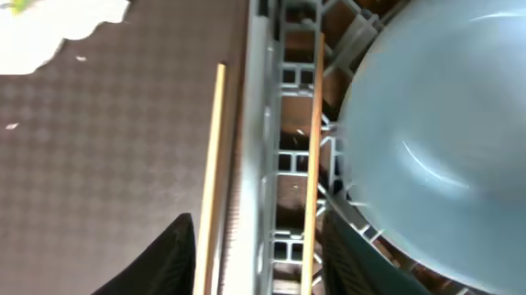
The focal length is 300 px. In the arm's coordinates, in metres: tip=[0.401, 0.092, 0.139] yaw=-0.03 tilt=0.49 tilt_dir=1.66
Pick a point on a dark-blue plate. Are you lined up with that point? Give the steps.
Dark-blue plate: pixel (447, 121)
Going straight down, the gripper lands at: (268, 204)
Offset right in the picture ≈ 0.133 m
Offset up in the picture ≈ 0.047 m
Picture right, in the arm's axes = (cos(yaw), sin(yaw)) = (cos(-0.03), sin(-0.03)) = (1.000, -0.030)
Picture up, in the arm's axes = (-sin(yaw), cos(yaw)) = (0.030, 1.000)
Move = offset right * picture right + offset up * picture up = 0.133 * (1.000, -0.030) + 0.047 * (0.030, 1.000) = (0.134, 0.043) m
New position = tip + move = (0.401, 0.092) + (0.134, 0.043) = (0.535, 0.135) m
Distance to move = sqrt(0.134^2 + 0.043^2) = 0.141 m
Lined up (within 0.02 m)? 0.141 >= 0.02, so no
